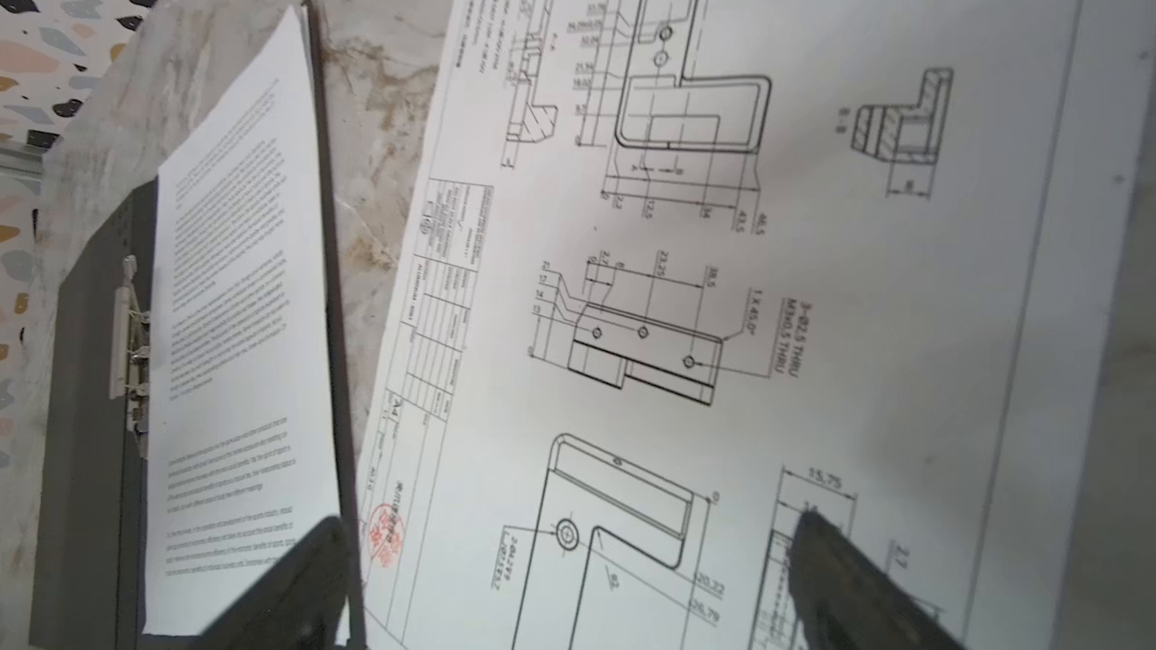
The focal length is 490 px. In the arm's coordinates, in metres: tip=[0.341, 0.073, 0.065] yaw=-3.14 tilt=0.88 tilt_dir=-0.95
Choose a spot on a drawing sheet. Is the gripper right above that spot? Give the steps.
Drawing sheet: pixel (715, 205)
Spot straight below the gripper: (669, 490)
Error right in the picture ≈ 0.018 m
Error up in the picture ≈ 0.071 m
Picture right, in the arm's axes = (cos(yaw), sin(yaw)) = (cos(-3.14), sin(-3.14)) = (-1.000, -0.002)
Picture up, in the arm's axes = (-sin(yaw), cos(yaw)) = (0.002, -1.000)
Move = error right × picture right + error up × picture up = 0.018 × (-1.000, -0.002) + 0.071 × (0.002, -1.000) = (-0.018, -0.071) m
Target = tip + move = (0.341, 0.073) + (-0.018, -0.071) = (0.323, 0.002) m
Distance to move = √((-0.018)² + (-0.071)²) = 0.073 m
Lined up (within 0.02 m)? 0.073 ≥ 0.02, so no
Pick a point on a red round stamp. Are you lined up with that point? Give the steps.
Red round stamp: pixel (384, 535)
Spot straight below the gripper: (669, 490)
Error right in the picture ≈ -0.120 m
Error up in the picture ≈ -0.029 m
Picture right, in the arm's axes = (cos(yaw), sin(yaw)) = (cos(-3.14), sin(-3.14)) = (-1.000, -0.002)
Picture up, in the arm's axes = (-sin(yaw), cos(yaw)) = (0.002, -1.000)
Move = error right × picture right + error up × picture up = -0.120 × (-1.000, -0.002) + (-0.029) × (0.002, -1.000) = (0.120, 0.029) m
Target = tip + move = (0.341, 0.073) + (0.120, 0.029) = (0.461, 0.102) m
Distance to move = √(0.120² + 0.029²) = 0.123 m
Lined up (within 0.02 m)? 0.123 ≥ 0.02, so no
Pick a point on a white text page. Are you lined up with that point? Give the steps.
White text page: pixel (235, 294)
Spot straight below the gripper: (669, 490)
Error right in the picture ≈ -0.265 m
Error up in the picture ≈ 0.070 m
Picture right, in the arm's axes = (cos(yaw), sin(yaw)) = (cos(-3.14), sin(-3.14)) = (-1.000, -0.002)
Picture up, in the arm's axes = (-sin(yaw), cos(yaw)) = (0.002, -1.000)
Move = error right × picture right + error up × picture up = -0.265 × (-1.000, -0.002) + 0.070 × (0.002, -1.000) = (0.265, -0.069) m
Target = tip + move = (0.341, 0.073) + (0.265, -0.069) = (0.606, 0.004) m
Distance to move = √(0.265² + (-0.069)²) = 0.274 m
Lined up (within 0.02 m)? 0.274 ≥ 0.02, so no
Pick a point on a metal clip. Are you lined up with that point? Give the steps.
Metal clip: pixel (132, 340)
Spot straight below the gripper: (669, 490)
Error right in the picture ≈ -0.388 m
Error up in the picture ≈ 0.050 m
Picture right, in the arm's axes = (cos(yaw), sin(yaw)) = (cos(-3.14), sin(-3.14)) = (-1.000, -0.002)
Picture up, in the arm's axes = (-sin(yaw), cos(yaw)) = (0.002, -1.000)
Move = error right × picture right + error up × picture up = -0.388 × (-1.000, -0.002) + 0.050 × (0.002, -1.000) = (0.388, -0.049) m
Target = tip + move = (0.341, 0.073) + (0.388, -0.049) = (0.729, 0.024) m
Distance to move = √(0.388² + (-0.049)²) = 0.391 m
Lined up (within 0.02 m)? 0.391 ≥ 0.02, so no
